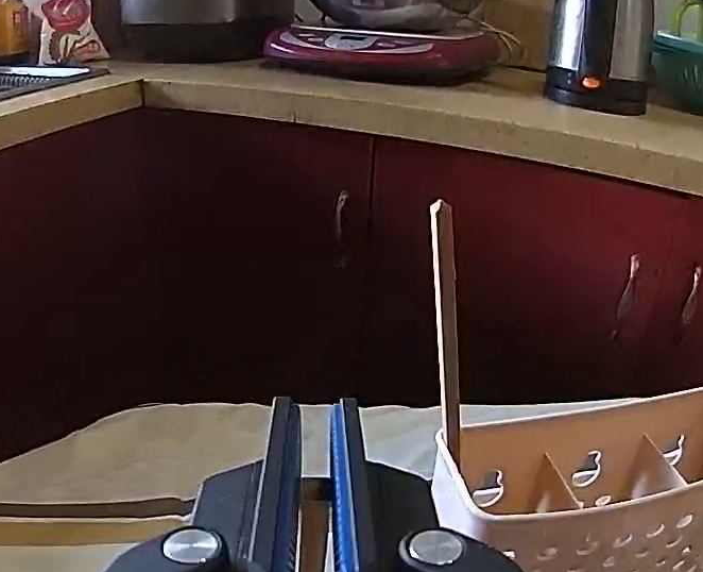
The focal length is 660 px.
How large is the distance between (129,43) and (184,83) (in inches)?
10.08

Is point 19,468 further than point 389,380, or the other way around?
point 389,380

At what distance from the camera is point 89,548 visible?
375mm

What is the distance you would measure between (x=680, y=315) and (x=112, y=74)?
83.4cm

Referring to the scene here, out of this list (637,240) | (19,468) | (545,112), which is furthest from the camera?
(545,112)

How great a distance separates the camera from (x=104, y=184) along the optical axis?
0.85 metres

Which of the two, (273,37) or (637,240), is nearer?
(637,240)

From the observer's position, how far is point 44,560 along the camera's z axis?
35.9cm

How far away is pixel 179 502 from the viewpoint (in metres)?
0.44

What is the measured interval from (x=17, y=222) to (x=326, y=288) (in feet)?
1.35

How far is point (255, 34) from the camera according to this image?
99.4 cm

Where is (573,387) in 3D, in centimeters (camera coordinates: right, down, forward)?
(27.9, 12.8, 78.2)

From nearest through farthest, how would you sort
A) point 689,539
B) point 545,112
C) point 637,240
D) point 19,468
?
point 689,539, point 19,468, point 637,240, point 545,112

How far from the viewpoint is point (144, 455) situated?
484 millimetres

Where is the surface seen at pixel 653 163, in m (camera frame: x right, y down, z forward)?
(0.324, -0.127, 0.639)

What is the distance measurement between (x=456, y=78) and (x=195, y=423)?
0.62 meters

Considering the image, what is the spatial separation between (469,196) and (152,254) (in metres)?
0.51

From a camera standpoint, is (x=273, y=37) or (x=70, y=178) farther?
(x=273, y=37)

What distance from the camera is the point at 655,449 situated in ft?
1.06

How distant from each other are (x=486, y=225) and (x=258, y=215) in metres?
0.32

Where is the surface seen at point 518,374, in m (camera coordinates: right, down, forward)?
(0.212, 0.113, 0.807)

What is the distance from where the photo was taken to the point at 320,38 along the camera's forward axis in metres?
0.89

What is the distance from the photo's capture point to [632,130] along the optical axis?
716mm
